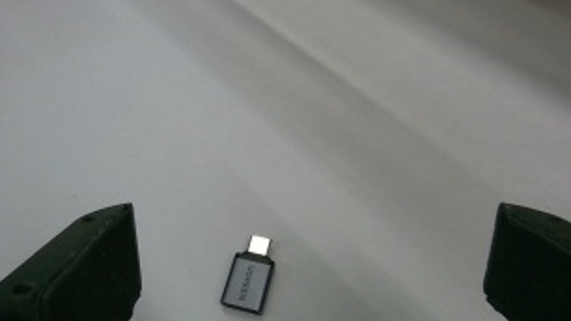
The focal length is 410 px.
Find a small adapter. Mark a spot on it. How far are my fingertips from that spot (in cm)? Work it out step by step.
Where the fingertips would meet: pixel (307, 219), depth ≈ 11.2 cm
Small adapter: pixel (245, 293), depth ≈ 13.6 cm
Forward = object depth - fingertip depth = 13.6 - 11.2 = 2.4 cm
Right of the fingertips ≈ -1.9 cm
Down from the fingertips ≈ 2.7 cm
Straight-line distance = √(forward² + right² + down²) = √(2.4² + (-1.9)² + 2.7²) = 4.1 cm
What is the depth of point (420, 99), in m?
0.174
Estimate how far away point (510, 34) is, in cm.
18.8
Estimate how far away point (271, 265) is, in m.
0.141
